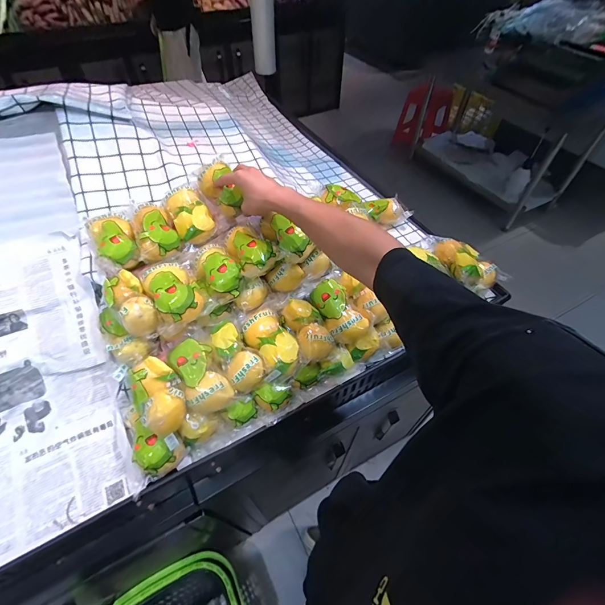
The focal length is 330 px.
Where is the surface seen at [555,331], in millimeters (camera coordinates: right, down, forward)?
(188, 22, 241)

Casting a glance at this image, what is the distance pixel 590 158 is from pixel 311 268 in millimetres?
2463

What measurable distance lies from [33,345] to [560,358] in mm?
740

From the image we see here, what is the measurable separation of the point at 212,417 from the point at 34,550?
1.003 feet

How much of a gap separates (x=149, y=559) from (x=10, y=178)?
94.0cm

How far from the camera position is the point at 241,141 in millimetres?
820

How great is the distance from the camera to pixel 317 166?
1.125 meters

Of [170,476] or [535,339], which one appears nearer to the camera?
[535,339]

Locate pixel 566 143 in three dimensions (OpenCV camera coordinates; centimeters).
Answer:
(173.3, -104.1, 213.5)

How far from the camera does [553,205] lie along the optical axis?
88.86 inches

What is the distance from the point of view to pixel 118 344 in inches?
21.10

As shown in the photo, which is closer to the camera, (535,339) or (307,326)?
(535,339)

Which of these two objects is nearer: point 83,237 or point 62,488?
point 62,488

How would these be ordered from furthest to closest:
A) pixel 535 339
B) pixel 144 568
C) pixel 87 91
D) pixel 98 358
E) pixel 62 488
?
pixel 144 568 > pixel 87 91 > pixel 98 358 > pixel 62 488 > pixel 535 339

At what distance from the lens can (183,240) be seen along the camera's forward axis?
61.7cm

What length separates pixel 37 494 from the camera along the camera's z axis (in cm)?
50.7

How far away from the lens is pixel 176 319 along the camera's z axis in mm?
518

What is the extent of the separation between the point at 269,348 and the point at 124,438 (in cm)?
28.8

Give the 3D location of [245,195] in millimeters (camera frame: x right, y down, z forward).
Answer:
(-97, -183, 558)

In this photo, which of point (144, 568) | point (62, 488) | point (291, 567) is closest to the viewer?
point (62, 488)

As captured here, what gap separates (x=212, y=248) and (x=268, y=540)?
1213mm

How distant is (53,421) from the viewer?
558 millimetres

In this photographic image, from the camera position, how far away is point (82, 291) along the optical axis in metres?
0.620
